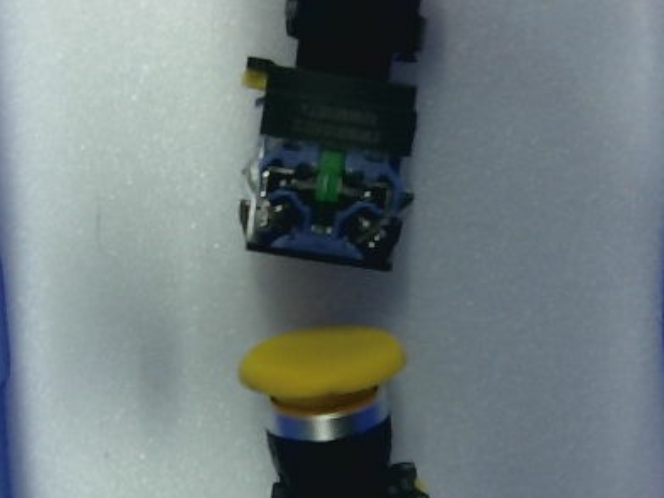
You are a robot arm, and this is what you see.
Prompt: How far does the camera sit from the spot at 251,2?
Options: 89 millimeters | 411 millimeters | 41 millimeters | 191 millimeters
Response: 191 millimeters

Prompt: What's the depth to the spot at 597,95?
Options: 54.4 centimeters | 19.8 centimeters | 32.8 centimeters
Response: 19.8 centimeters

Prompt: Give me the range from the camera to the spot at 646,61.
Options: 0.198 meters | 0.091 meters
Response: 0.198 meters

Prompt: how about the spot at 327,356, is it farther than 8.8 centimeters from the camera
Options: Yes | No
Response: Yes

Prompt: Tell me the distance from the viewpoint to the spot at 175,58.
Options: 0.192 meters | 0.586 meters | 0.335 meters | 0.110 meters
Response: 0.192 meters

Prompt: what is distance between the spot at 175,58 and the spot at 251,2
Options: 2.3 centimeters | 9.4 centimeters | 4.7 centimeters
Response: 2.3 centimeters

